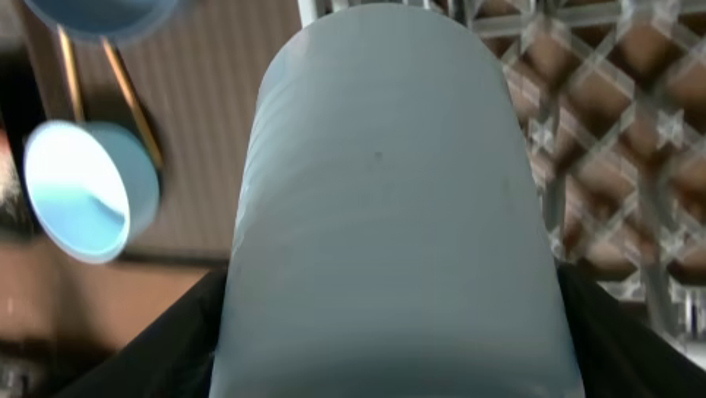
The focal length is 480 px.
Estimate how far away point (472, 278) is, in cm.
6.9
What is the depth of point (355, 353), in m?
0.061
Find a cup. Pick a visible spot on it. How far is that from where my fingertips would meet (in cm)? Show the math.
Where the fingertips would meet: at (402, 306), depth ≈ 9.5 cm
Cup: at (91, 176), depth ≈ 44.5 cm
Ahead = object depth − fingertip depth = 44.5 − 9.5 = 35.0 cm
Right of the fingertips ≈ -29.5 cm
Down from the fingertips ≈ 0.7 cm
Straight-line distance = √(ahead² + right² + down²) = √(35.0² + (-29.5)² + 0.7²) = 45.8 cm
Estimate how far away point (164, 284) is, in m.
0.462
